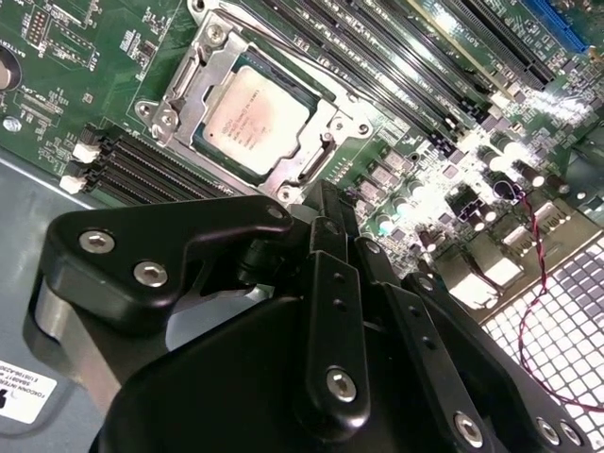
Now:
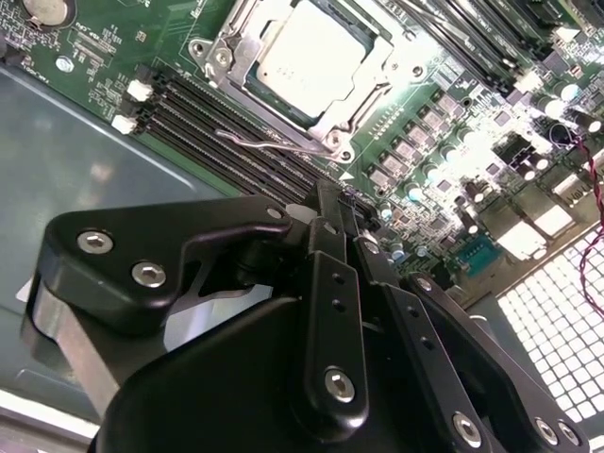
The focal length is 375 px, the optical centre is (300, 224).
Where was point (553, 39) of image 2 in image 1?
[491, 101]
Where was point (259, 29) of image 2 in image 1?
[202, 93]
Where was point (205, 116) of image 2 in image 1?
[155, 173]
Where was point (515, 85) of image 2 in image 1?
[457, 145]
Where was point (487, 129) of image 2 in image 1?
[436, 182]
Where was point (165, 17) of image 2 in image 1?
[110, 80]
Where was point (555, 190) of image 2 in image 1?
[505, 240]
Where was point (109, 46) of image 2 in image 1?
[56, 107]
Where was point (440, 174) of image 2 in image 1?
[392, 224]
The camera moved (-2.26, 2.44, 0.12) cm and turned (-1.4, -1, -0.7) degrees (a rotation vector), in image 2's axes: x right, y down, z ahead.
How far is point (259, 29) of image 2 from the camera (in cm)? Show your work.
Match in image 1: (202, 93)
Lens distortion: small
With the camera's turn undone = (202, 93) rotated by (1.4, 1, 0.7) degrees = (210, 82)
Parallax in y = 82 − 29 = 53 px
Pixels from centre = 82 − 224 = -142 px
Depth = (focal length × move down − pixels from centre × move ahead) / parallax = (375 × 2.44 − (-142) × 0.12) / 53 = (915 − (-17.04)) / 53 = 932.04 / 53 = 17.6 cm
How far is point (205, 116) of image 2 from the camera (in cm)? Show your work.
Match in image 1: (155, 173)
Lens distortion: small
With the camera's turn undone = (155, 173) rotated by (1.4, 1, 0.7) degrees = (163, 162)
Parallax in y = 162 − 116 = 46 px
Pixels from centre = 162 − 224 = -62 px
Depth = (focal length × move down − pixels from centre × move ahead) / parallax = (375 × 2.44 − (-62) × 0.12) / 46 = (915 − (-7.44)) / 46 = 922.44 / 46 = 20.1 cm
